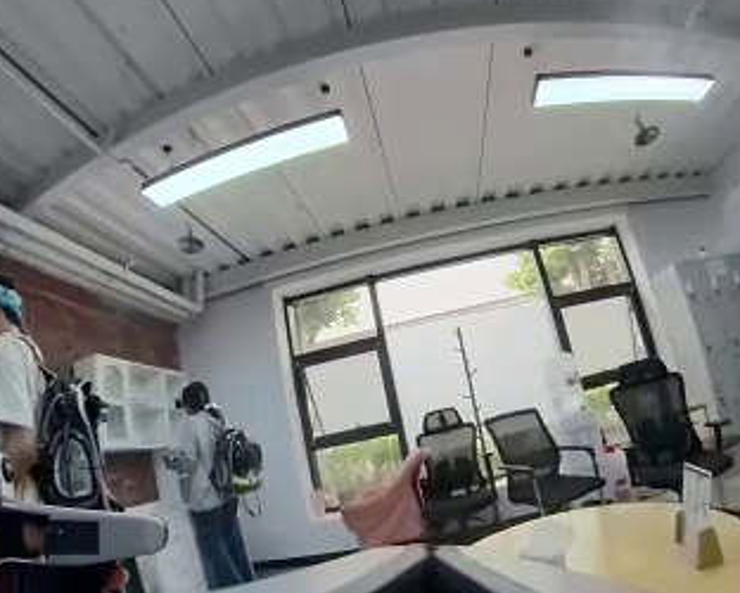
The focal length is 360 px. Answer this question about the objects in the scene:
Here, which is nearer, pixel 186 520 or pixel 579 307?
pixel 186 520

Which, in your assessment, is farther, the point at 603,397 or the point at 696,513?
the point at 603,397

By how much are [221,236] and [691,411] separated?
413.3 centimetres

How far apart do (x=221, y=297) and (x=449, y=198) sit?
8.305 feet

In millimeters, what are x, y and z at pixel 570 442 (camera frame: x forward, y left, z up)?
(2231, -1487, -1055)

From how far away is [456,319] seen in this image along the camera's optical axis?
3.48 m

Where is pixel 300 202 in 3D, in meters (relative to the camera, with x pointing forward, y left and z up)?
(3.045, 0.586, 0.785)

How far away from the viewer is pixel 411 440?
10.326ft

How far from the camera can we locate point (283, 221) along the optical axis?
324.6 cm

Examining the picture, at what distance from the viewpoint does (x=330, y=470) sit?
127.46 inches

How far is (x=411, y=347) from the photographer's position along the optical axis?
348.1 cm

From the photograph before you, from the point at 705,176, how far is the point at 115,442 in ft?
20.06

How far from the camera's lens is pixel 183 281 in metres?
3.73

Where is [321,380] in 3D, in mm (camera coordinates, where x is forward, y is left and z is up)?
(3572, 507, -841)

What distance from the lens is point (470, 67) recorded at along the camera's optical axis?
2001 millimetres

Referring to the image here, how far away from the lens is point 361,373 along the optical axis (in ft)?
11.47

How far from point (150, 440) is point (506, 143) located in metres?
3.71

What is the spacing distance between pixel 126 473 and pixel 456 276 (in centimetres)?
351.5

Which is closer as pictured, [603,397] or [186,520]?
[186,520]

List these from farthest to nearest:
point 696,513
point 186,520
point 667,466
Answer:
point 186,520
point 667,466
point 696,513

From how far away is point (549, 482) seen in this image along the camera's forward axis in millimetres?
1990

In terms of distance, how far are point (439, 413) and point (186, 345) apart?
9.078ft

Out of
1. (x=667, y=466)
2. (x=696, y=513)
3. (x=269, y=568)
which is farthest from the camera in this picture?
(x=269, y=568)
